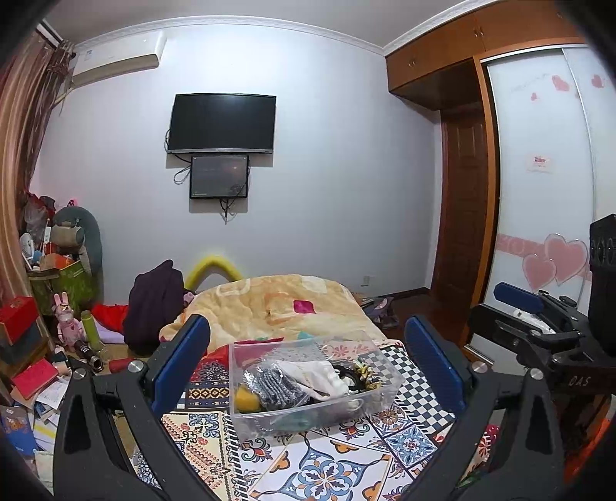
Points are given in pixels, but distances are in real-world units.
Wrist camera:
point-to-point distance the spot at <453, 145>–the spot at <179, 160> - 8 ft.
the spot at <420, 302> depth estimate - 7 ft.
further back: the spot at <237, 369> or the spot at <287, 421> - The spot at <237, 369>.
